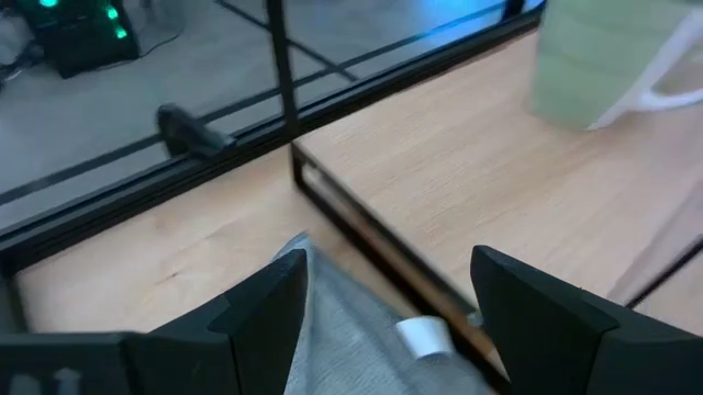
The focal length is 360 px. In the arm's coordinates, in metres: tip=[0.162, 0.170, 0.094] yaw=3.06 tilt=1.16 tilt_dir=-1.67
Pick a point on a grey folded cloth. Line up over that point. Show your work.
Grey folded cloth: pixel (352, 340)
Going straight down, the gripper lands at: (370, 371)
Error right in the picture ≈ -0.008 m
Error up in the picture ≈ 0.014 m
Picture right, in the arm's axes = (cos(yaw), sin(yaw)) = (cos(3.06), sin(3.06)) = (-0.997, 0.082)
Picture up, in the arm's axes = (-sin(yaw), cos(yaw)) = (-0.082, -0.997)
Move = error right × picture right + error up × picture up = -0.008 × (-0.997, 0.082) + 0.014 × (-0.082, -0.997) = (0.007, -0.015) m
New position = tip + move = (0.162, 0.170) + (0.007, -0.015) = (0.169, 0.155) m
Length of the move = √(0.007² + (-0.015)²) = 0.017 m
Already lined up (within 0.02 m)? 0.017 < 0.02, so yes
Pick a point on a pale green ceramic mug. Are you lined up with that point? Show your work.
Pale green ceramic mug: pixel (599, 55)
Going straight down, the gripper lands at: (370, 371)
Error right in the picture ≈ 0.137 m
Error up in the picture ≈ 0.151 m
Picture right, in the arm's axes = (cos(yaw), sin(yaw)) = (cos(3.06), sin(3.06)) = (-0.997, 0.082)
Picture up, in the arm's axes = (-sin(yaw), cos(yaw)) = (-0.082, -0.997)
Move = error right × picture right + error up × picture up = 0.137 × (-0.997, 0.082) + 0.151 × (-0.082, -0.997) = (-0.149, -0.139) m
New position = tip + move = (0.162, 0.170) + (-0.149, -0.139) = (0.013, 0.031) m
Length of the move = √((-0.149)² + (-0.139)²) = 0.204 m
Lined up (within 0.02 m)? 0.204 ≥ 0.02, so no
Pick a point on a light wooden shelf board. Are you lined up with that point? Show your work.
Light wooden shelf board: pixel (472, 165)
Going straight down, the gripper lands at: (370, 371)
Error right in the picture ≈ 0.068 m
Error up in the picture ≈ 0.116 m
Picture right, in the arm's axes = (cos(yaw), sin(yaw)) = (cos(3.06), sin(3.06)) = (-0.997, 0.082)
Picture up, in the arm's axes = (-sin(yaw), cos(yaw)) = (-0.082, -0.997)
Move = error right × picture right + error up × picture up = 0.068 × (-0.997, 0.082) + 0.116 × (-0.082, -0.997) = (-0.077, -0.110) m
New position = tip + move = (0.162, 0.170) + (-0.077, -0.110) = (0.085, 0.060) m
Length of the move = √((-0.077)² + (-0.110)²) = 0.134 m
Lined up (within 0.02 m)? 0.134 ≥ 0.02, so no
